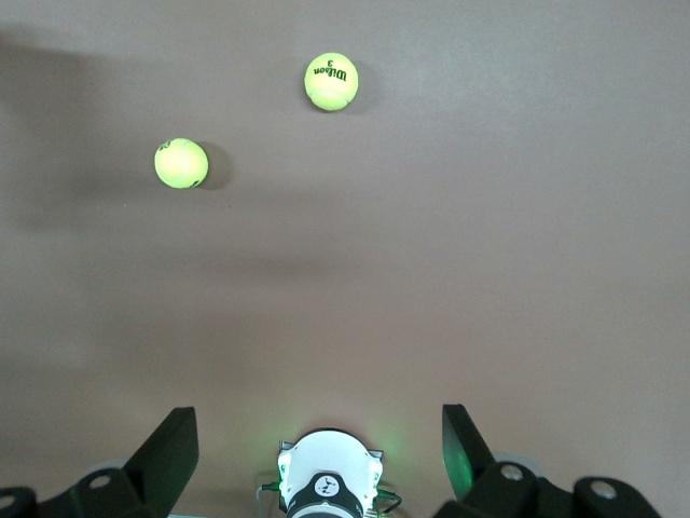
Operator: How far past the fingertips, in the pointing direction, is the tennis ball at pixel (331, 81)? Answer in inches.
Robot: About 14.7 in
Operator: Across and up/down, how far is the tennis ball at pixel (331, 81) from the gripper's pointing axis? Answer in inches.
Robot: 0.2 in to the left, 9.3 in up
